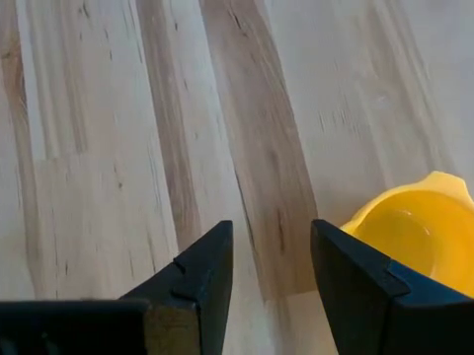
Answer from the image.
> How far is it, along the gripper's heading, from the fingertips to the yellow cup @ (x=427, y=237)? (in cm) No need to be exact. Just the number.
7
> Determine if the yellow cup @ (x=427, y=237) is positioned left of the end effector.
No
